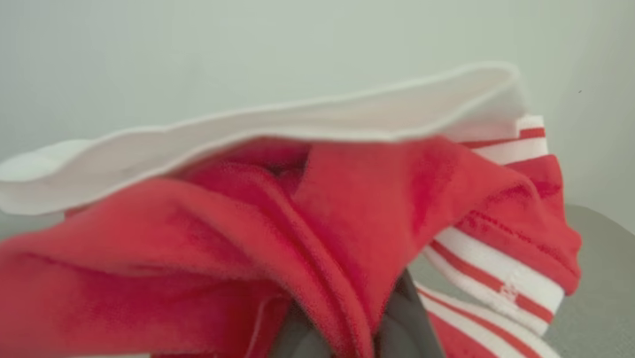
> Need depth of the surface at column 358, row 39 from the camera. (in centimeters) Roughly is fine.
44
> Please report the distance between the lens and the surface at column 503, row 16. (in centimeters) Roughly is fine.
46
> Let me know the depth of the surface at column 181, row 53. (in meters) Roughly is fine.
0.40
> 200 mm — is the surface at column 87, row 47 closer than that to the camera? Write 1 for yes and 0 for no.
0
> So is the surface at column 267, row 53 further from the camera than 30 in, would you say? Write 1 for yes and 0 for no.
0
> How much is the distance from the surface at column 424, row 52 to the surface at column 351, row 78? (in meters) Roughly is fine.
0.08
